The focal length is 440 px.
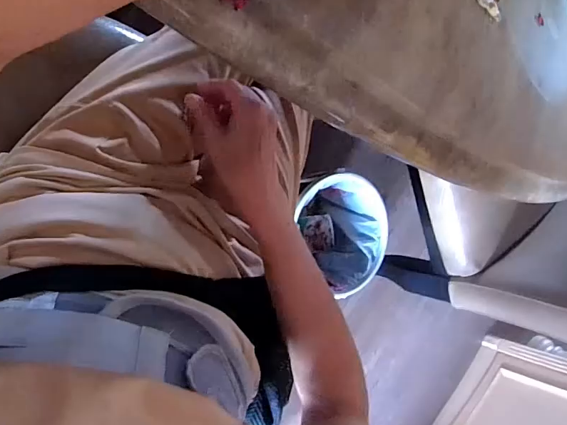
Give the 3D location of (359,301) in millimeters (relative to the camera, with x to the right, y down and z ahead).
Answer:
(223, 249, 1224)

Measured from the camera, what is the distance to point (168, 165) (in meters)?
0.416

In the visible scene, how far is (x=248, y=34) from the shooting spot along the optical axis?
0.697 ft

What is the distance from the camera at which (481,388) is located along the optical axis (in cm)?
141.5

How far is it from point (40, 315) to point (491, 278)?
0.766 m

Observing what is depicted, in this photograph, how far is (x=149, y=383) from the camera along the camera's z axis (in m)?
0.194

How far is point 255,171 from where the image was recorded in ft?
1.238

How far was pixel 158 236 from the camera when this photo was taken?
331 millimetres

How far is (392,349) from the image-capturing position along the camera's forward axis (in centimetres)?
132.2

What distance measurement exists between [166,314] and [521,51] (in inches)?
13.48

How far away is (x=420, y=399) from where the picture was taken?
4.570 feet

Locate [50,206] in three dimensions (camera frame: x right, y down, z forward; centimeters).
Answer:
(-18.7, -0.3, 31.9)

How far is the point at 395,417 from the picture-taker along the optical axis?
1.345m

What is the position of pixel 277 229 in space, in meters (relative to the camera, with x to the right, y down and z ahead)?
(-0.005, 0.014, 0.377)
